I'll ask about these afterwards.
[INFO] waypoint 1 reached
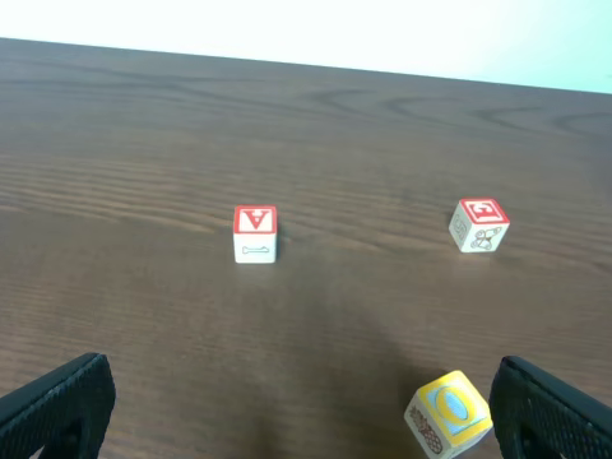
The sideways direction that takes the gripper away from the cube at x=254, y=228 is right.
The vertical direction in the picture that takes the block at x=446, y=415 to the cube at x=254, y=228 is up.
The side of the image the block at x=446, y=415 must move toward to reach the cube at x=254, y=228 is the left.
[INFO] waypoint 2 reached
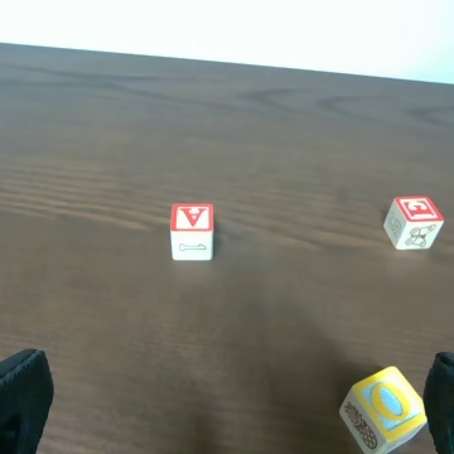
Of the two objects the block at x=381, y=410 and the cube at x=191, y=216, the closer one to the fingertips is the block.
